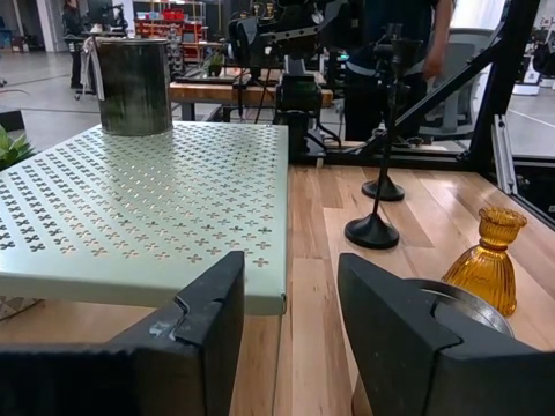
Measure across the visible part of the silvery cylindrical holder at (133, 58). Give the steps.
True span ≈ 7.0 cm
Edges: (99, 88), (168, 84)
Span in the image = √((168 − 99)² + (88 − 84)²) = 69 px
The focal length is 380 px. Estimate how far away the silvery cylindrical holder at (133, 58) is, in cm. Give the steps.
Depth = focal length × true span / span in the image = 380 × 7.0 / 69 = 38.6 cm
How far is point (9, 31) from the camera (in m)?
5.000
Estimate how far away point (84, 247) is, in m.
0.190
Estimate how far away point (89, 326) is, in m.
0.336
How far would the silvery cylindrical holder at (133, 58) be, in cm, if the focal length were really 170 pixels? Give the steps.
Depth = focal length × true span / span in the image = 170 × 7.0 / 69 = 17.2 cm
